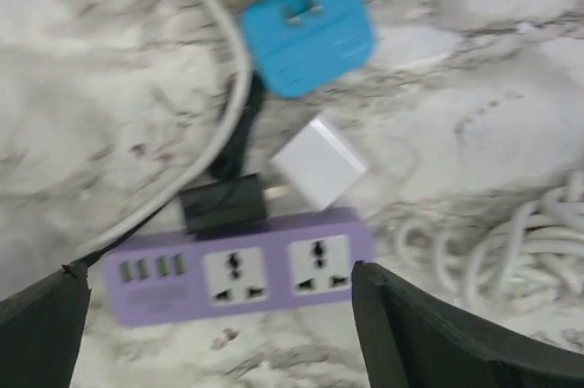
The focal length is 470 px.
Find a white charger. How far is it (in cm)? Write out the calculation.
Pixel: (320, 161)
Edge pixels: (297, 135), (348, 189)
Apparent size = √((348 - 297)² + (189 - 135)²) = 74 px
Real size ≈ 4.2 cm
Depth = focal length · real size / apparent size = 470 · 4.2 / 74 = 26.7 cm
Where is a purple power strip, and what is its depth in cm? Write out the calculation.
Pixel: (293, 262)
Edge pixels: (108, 287), (373, 250)
Apparent size = √((373 - 108)² + (287 - 250)²) = 268 px
Real size ≈ 15.7 cm
Depth = focal length · real size / apparent size = 470 · 15.7 / 268 = 27.5 cm
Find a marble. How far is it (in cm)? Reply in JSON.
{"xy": [43, 70], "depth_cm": 27.5}
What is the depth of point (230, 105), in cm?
25.0
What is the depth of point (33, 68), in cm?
27.5
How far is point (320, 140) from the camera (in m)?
0.256
